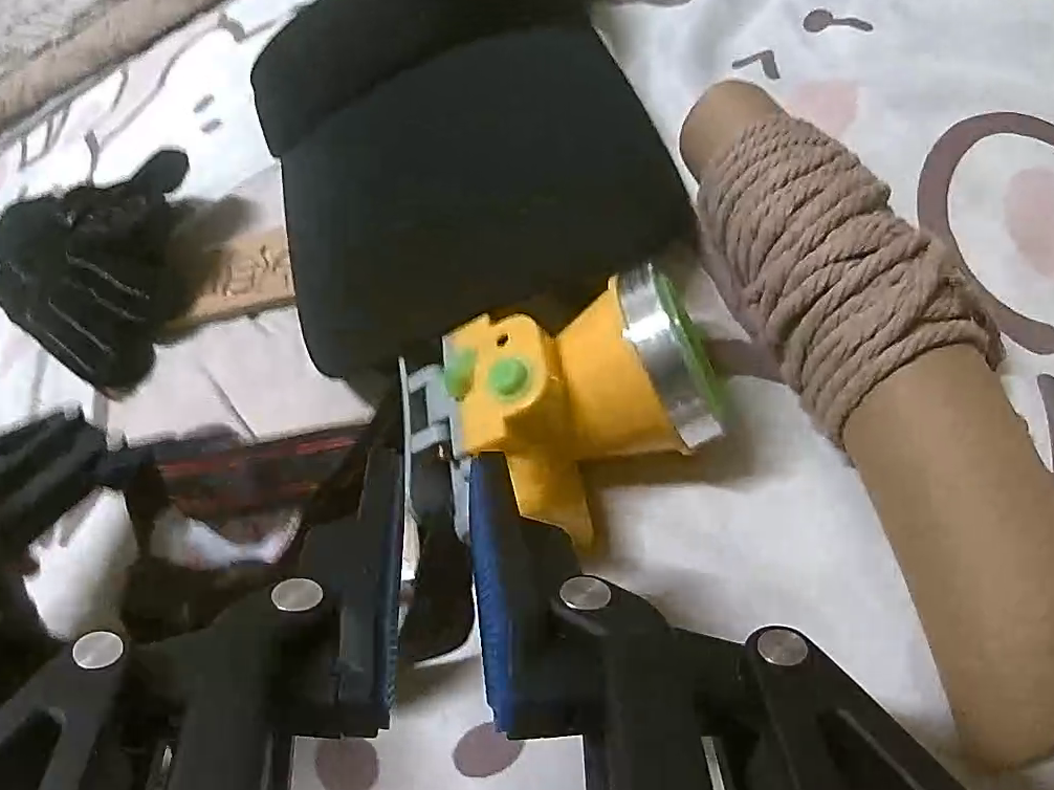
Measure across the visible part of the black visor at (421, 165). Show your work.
True span ≈ 14.8 cm
Edge pixels: (286, 223), (627, 78)
Apparent span = sqrt((627 - 286)^2 + (223 - 78)^2) = 371 px
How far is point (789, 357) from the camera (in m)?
0.151
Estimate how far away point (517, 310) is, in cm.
19.6
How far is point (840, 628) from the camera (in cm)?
12.1
